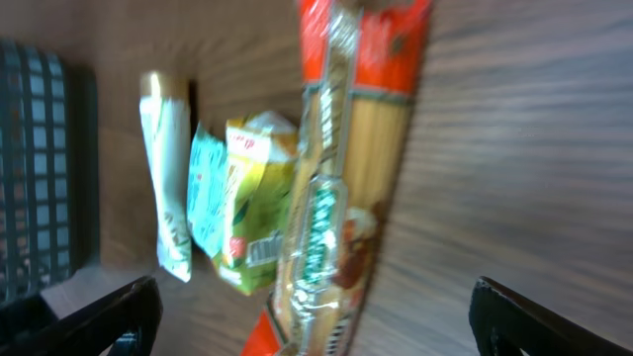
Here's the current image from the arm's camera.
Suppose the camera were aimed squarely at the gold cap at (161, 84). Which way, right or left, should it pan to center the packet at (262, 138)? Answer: Right.
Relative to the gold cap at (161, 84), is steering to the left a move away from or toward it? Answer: Toward.
